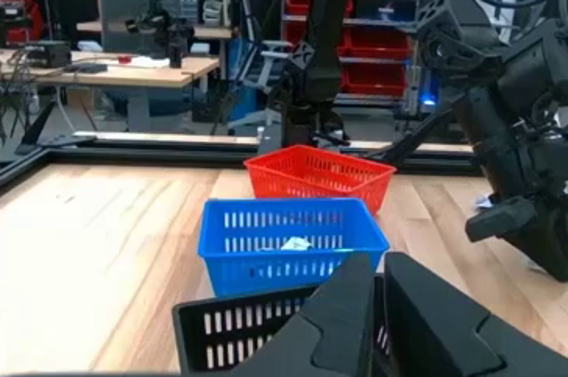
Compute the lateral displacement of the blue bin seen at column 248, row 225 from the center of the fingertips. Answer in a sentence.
The horizontal offset in the image from the tool tip to the blue bin seen at column 248, row 225 is 94 millimeters to the left.
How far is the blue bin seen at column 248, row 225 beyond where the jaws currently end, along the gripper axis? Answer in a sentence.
The blue bin seen at column 248, row 225 lies ahead of the gripper tips, along the gripper axis, by 349 millimeters.
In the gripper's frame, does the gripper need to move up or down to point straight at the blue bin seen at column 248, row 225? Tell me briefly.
Go down.
